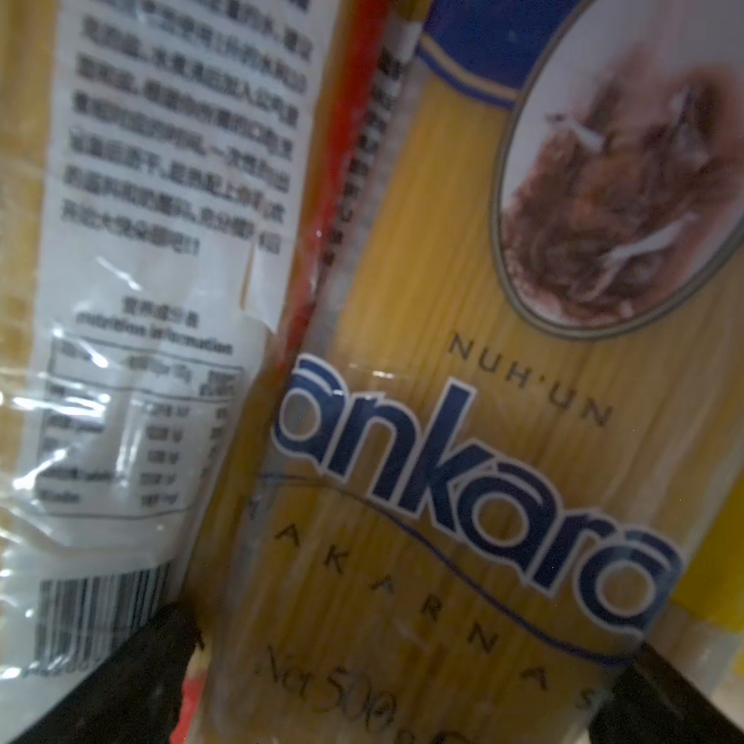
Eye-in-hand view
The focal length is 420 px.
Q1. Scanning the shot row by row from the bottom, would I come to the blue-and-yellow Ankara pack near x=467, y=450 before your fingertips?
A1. no

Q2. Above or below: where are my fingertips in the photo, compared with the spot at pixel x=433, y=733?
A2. above

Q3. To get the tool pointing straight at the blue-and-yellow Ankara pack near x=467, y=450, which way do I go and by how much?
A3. right by 15 millimetres; up by 46 millimetres

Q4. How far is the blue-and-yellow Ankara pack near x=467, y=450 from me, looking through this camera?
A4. 72 millimetres

